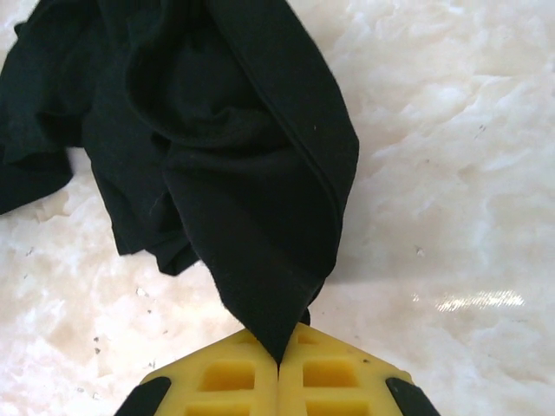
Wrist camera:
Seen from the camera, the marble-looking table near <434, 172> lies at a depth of 21.6 cm.
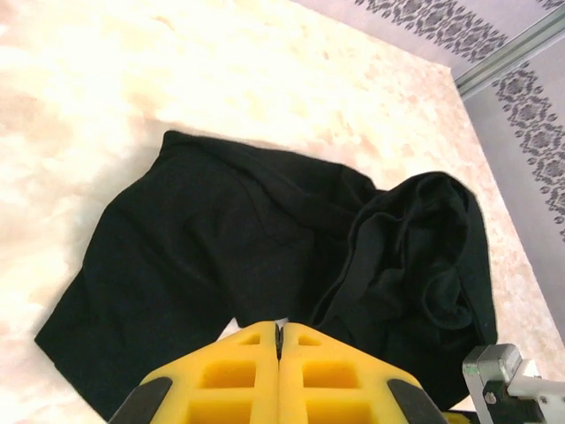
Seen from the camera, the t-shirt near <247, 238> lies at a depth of 26.7 cm.
